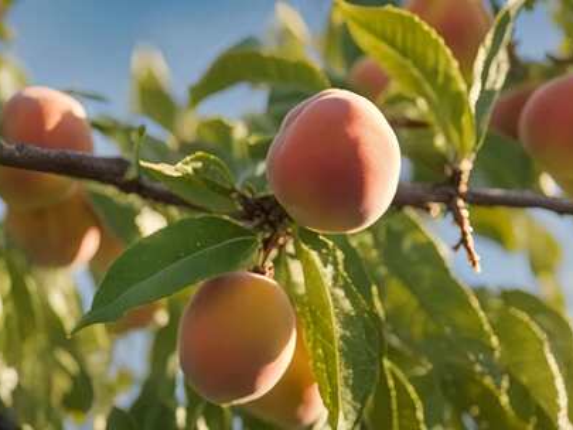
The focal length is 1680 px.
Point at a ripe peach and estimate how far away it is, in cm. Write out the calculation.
Location: (334, 163)
Opposite edges: (331, 232), (337, 89)
Size in the image = √((337 - 331)² + (232 - 89)²) = 143 px
Real size ≈ 7.0 cm
Distance from the camera = focal length × real size / size in the image = 1680 × 7.0 / 143 = 82.2 cm
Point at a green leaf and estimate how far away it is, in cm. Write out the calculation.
Location: (170, 265)
Opposite edges: (75, 328), (246, 229)
Size in the image = √((246 - 75)² + (328 - 229)²) = 198 px
Real size ≈ 9.8 cm
Distance from the camera = focal length × real size / size in the image = 1680 × 9.8 / 198 = 83.2 cm
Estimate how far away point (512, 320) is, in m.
0.987
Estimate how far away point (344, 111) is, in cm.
82.2
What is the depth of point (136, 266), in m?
0.816
